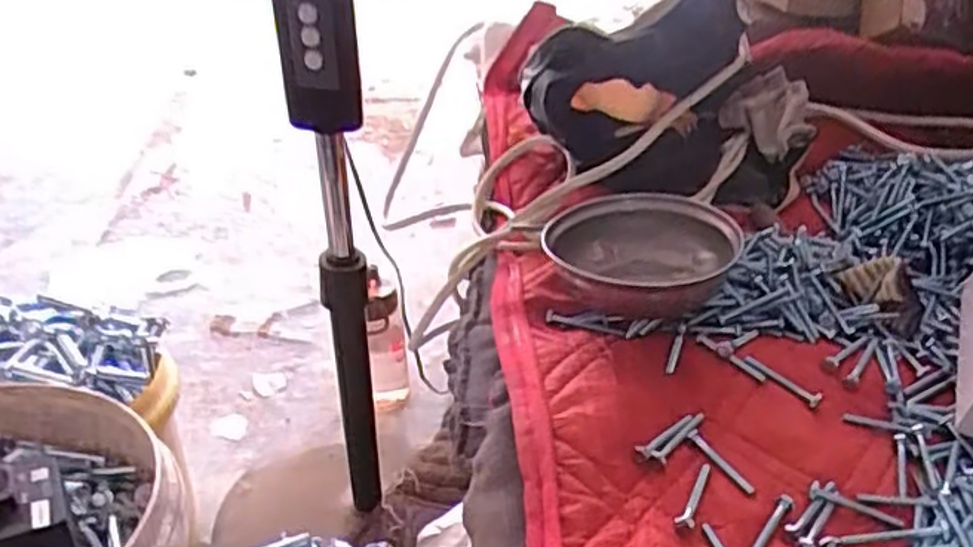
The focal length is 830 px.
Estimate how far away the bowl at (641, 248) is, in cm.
64.5
